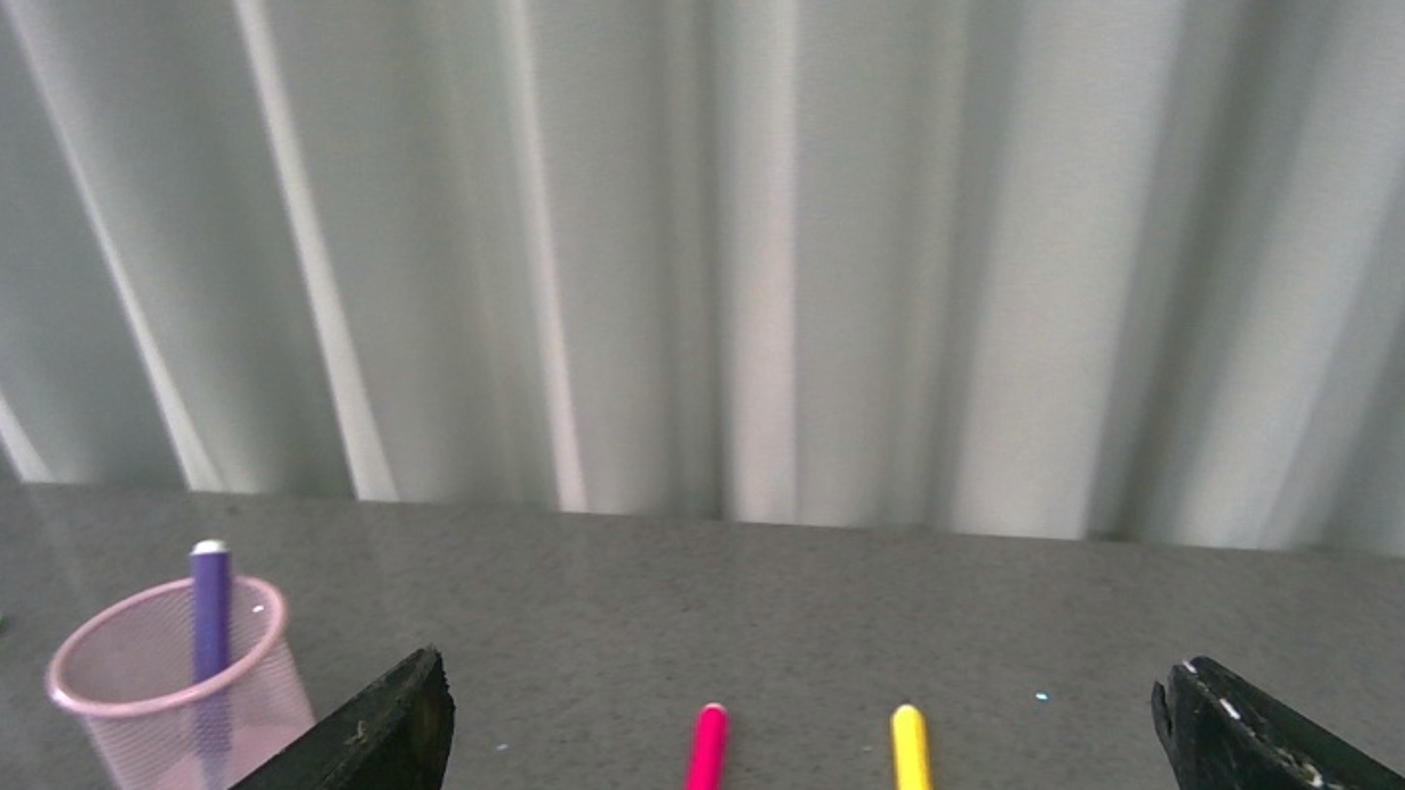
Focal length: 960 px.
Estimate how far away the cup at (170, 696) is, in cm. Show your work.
Actual size: about 8.5 cm
Edge pixels: (96, 749), (288, 615)
Size in the image = sqrt((288 - 96)^2 + (749 - 615)^2) = 234 px
Distance = focal length * actual size / size in the image = 960 * 8.5 / 234 = 34.9 cm
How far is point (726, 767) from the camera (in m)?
0.445
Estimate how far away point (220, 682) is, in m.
0.354
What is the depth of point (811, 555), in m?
0.621
